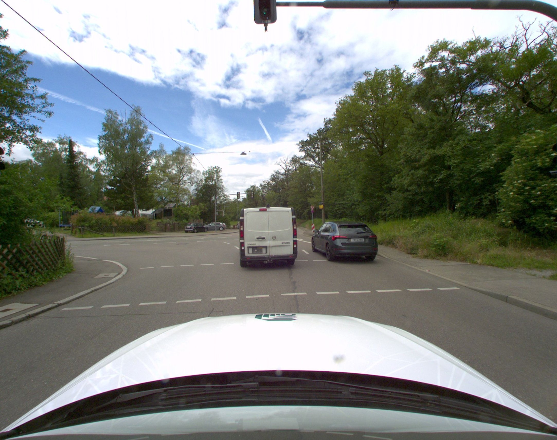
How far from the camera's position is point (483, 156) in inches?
442

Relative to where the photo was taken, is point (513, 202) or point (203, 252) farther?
point (203, 252)

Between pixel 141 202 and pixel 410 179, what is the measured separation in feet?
119

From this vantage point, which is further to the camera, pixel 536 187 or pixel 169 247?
pixel 169 247

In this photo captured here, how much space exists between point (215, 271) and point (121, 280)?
2.54 metres

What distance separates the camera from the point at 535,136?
8601 millimetres

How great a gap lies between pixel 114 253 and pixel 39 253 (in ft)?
23.1

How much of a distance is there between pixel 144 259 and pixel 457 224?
13264 mm

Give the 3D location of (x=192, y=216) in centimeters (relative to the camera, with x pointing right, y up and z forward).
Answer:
(-1534, 53, 4347)

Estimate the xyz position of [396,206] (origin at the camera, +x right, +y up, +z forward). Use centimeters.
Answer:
(855, 95, 1847)

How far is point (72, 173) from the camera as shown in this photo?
4200cm

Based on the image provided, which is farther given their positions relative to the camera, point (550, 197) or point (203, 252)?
point (203, 252)

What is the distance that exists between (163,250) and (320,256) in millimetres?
8530

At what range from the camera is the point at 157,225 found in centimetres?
3690

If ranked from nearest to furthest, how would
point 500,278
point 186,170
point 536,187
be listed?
point 500,278
point 536,187
point 186,170

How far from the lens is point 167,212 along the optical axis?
40.6 m

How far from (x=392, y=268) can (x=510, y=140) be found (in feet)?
22.2

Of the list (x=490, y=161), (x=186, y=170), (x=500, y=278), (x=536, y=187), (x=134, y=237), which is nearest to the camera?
(x=500, y=278)

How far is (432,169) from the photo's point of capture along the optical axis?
14.4 metres

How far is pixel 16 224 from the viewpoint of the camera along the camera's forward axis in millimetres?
5616

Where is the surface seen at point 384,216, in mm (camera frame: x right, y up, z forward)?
(8359, 297, 20173)

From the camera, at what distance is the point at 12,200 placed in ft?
18.1

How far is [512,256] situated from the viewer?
25.6 ft
